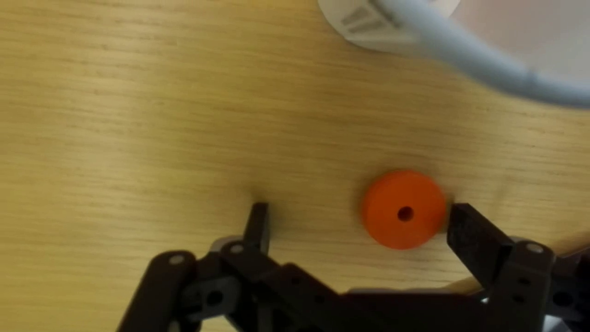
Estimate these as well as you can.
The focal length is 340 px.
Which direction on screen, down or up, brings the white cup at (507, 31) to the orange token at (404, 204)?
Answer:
down
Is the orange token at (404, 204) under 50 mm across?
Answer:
Yes
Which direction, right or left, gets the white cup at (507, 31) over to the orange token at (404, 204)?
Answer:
left
